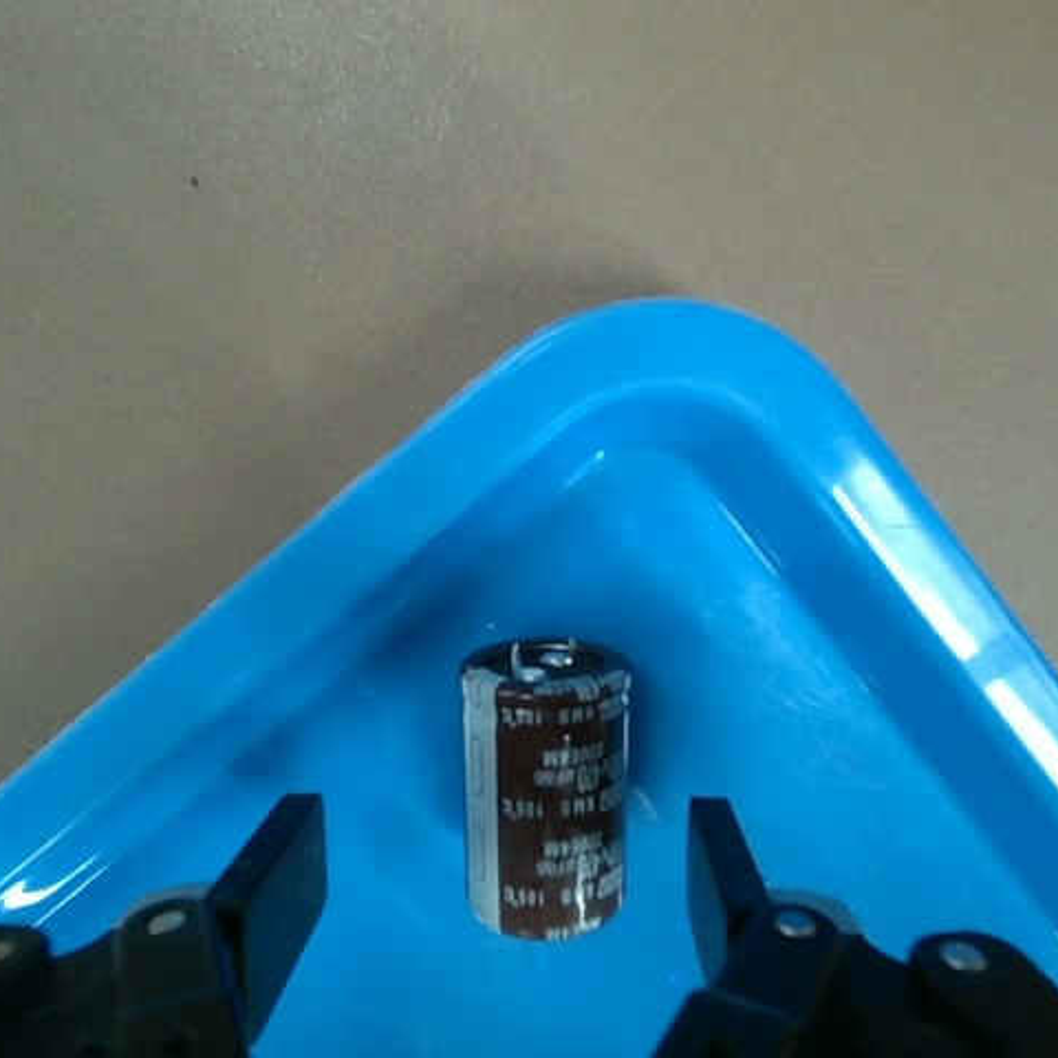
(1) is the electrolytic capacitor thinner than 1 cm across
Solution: No
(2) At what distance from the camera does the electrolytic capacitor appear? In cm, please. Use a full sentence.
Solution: From the lens, the electrolytic capacitor is about 14.1 cm away.
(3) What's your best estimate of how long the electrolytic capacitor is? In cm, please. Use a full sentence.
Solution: Lengthwise, the electrolytic capacitor comes in at around 5.2 cm.
